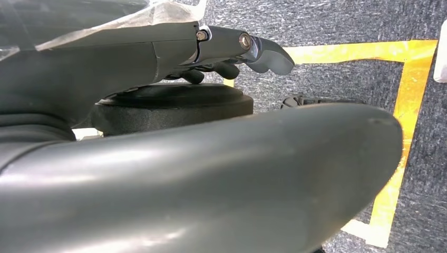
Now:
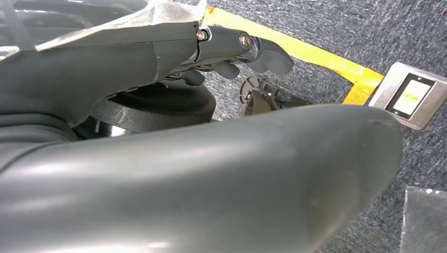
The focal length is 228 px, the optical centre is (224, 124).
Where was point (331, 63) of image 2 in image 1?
[366, 53]
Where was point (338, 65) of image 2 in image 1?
[375, 51]
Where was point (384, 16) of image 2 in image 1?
out of view
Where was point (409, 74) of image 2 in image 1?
out of view
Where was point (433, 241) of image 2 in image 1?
out of view
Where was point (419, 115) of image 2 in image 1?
out of view
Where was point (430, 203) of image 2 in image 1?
out of view
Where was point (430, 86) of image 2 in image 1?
out of view
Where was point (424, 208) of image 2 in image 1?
out of view
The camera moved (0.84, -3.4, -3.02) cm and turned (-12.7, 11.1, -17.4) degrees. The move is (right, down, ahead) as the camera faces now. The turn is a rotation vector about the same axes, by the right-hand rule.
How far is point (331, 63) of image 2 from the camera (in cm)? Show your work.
In image 1: (366, 53)
Lens distortion: small
Corrected for the turn = (366, 53) rotated by (12.7, -11.1, 17.4) degrees = (340, 44)
Parallax in y = 44 - 63 = -19 px
Pixels from centre = 44 - 124 = -80 px
Depth = (focal length × move down - pixels from centre × move ahead) / parallax = (228 × (-3.4) - (-80) × (-3.02)) / (-19) = (-775.2 - 241.6) / (-19) = -1016.8 / (-19) = 53.5 cm
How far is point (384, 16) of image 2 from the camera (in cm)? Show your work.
In image 1: out of view, so can't triangulate
Depth by eye ≈ 46.9 cm
